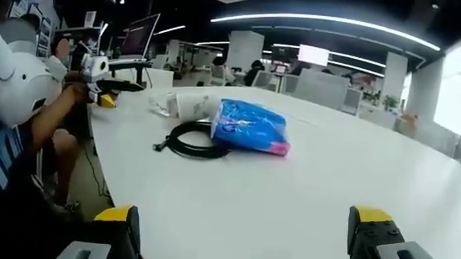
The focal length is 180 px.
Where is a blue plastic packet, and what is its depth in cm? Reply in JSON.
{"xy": [245, 124], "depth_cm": 30.3}
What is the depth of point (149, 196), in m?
0.173
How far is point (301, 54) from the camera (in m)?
3.579
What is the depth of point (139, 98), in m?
0.573
